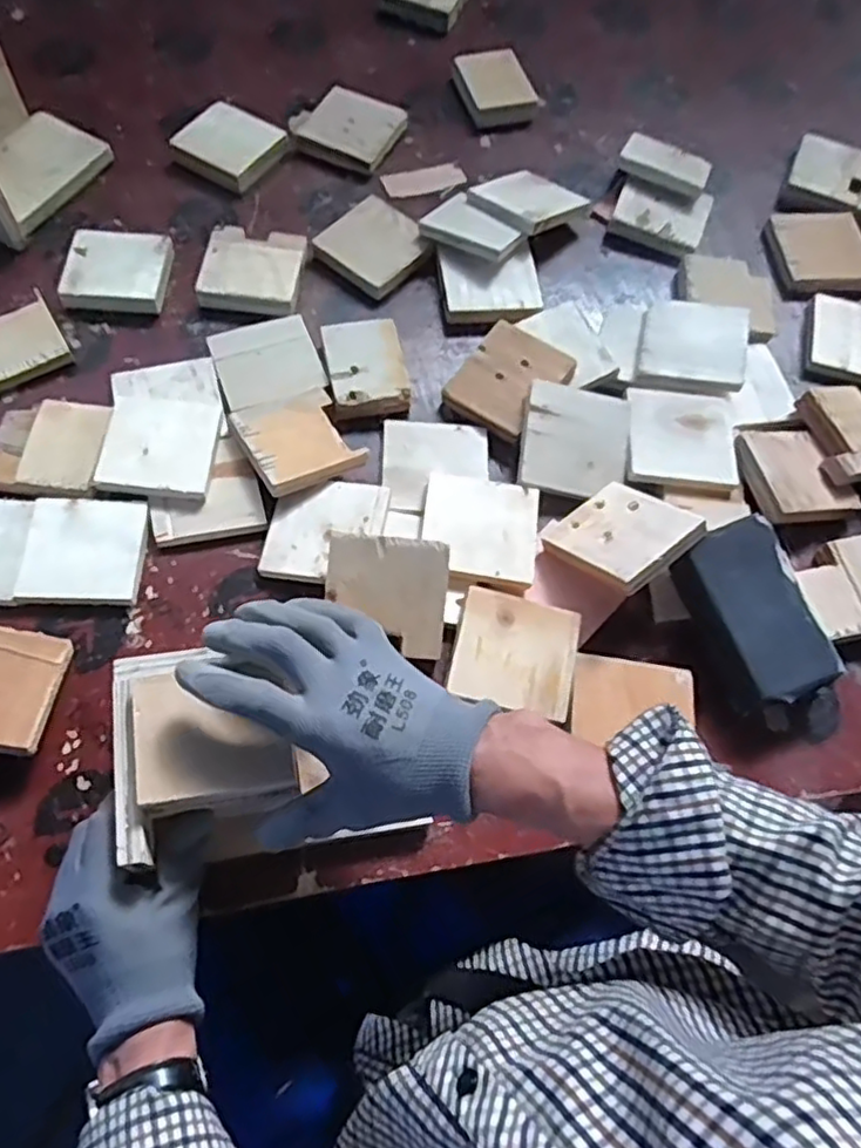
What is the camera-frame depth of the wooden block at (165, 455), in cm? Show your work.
Edges: (100, 450), (215, 449)
Actual span across the line of sight ≈ 9.5 cm
Span in the image = √((215 - 100)² + (450 - 449)²) = 115 px
Focal length ≈ 740 px
Distance = focal length × actual span / span in the image = 740 × 9.5 / 115 = 61.1 cm
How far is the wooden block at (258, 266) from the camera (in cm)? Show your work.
Edges: (199, 267), (300, 281)
Actual span across the line of sight ≈ 9.6 cm
Span in the image = √((300 - 199)² + (281 - 267)²) = 102 px
Distance = focal length × actual span / span in the image = 740 × 9.6 / 102 = 69.6 cm
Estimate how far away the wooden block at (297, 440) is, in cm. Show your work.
Edges: (265, 487), (366, 450)
Actual span across the line of sight ≈ 8.9 cm
Span in the image = √((366 - 265)² + (487 - 450)²) = 108 px
Distance = focal length × actual span / span in the image = 740 × 8.9 / 108 = 61.0 cm
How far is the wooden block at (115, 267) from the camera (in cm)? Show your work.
Edges: (61, 272), (170, 272)
Actual span across the line of sight ≈ 10.2 cm
Span in the image = 170 - 61 = 109 px
Distance = focal length × actual span / span in the image = 740 × 10.2 / 109 = 69.2 cm
